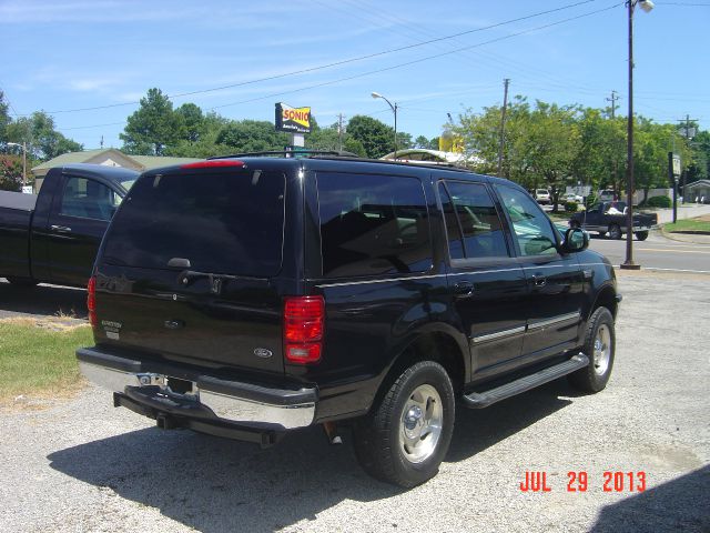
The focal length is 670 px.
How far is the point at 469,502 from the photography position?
4012 mm

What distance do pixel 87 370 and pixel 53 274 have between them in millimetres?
5110

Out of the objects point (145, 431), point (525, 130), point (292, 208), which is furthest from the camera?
point (525, 130)

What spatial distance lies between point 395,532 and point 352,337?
107 centimetres

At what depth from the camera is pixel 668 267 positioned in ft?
65.1

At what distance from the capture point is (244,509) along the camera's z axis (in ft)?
12.7

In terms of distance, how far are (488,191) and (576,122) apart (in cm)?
5802

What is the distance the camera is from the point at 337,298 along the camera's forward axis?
362cm

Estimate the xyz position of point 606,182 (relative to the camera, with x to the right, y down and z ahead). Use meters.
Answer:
(26.68, -8.89, 71.06)

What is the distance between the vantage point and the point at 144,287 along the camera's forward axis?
4105mm

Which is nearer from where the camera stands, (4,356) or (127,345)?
(127,345)

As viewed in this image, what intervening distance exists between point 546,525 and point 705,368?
15.3ft

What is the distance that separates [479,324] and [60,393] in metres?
3.83

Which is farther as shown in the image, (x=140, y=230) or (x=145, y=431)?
(x=145, y=431)

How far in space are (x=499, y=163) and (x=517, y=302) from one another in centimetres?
4284

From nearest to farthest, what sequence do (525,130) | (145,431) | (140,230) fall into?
1. (140,230)
2. (145,431)
3. (525,130)

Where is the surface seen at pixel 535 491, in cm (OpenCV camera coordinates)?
(113, 141, 420)

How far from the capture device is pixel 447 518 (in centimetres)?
380

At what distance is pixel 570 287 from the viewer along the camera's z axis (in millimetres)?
5812

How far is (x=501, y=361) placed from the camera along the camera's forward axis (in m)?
4.93

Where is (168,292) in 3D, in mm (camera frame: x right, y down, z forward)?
(-1106, 154, 3961)

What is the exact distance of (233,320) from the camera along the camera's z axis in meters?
3.68

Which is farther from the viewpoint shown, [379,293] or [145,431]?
[145,431]
